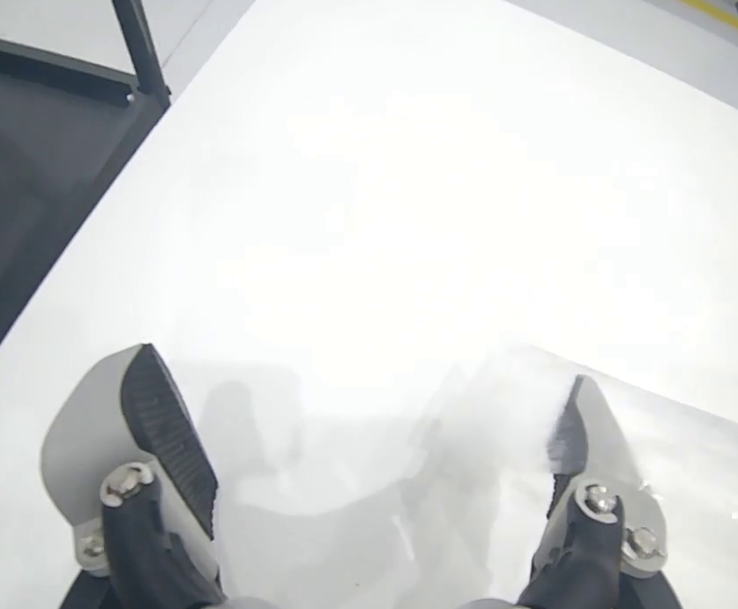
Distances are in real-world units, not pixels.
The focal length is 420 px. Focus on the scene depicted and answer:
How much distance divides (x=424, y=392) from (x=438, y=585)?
67 mm

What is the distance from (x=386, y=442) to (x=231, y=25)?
1334 mm

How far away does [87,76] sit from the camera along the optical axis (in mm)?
450

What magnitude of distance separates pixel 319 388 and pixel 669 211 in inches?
7.97

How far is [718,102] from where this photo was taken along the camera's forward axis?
27.3 cm

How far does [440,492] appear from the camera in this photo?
143 millimetres

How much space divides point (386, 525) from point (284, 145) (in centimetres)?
16.4

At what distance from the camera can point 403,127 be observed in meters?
0.212

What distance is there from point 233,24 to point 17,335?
1290 millimetres

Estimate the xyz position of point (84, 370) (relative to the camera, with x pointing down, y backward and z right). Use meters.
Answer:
(0.022, -0.141, -0.099)

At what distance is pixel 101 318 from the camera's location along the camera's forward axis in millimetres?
149

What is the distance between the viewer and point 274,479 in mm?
136

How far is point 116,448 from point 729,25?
2445 mm

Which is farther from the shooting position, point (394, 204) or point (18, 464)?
point (394, 204)

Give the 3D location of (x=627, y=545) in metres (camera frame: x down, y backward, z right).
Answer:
(0.045, -0.073, 0.049)

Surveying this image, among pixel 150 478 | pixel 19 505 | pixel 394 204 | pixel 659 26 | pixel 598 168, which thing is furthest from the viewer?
pixel 659 26

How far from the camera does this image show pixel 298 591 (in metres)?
0.122

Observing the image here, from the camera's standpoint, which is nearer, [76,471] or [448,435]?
[76,471]

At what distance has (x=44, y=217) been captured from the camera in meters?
0.391

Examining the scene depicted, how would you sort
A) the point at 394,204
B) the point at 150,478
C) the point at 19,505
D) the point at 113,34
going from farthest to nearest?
the point at 113,34 → the point at 394,204 → the point at 19,505 → the point at 150,478

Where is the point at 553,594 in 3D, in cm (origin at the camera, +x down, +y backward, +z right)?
(4.7, -6.2, 3.0)

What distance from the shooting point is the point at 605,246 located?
202 mm

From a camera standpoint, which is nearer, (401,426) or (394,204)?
(401,426)
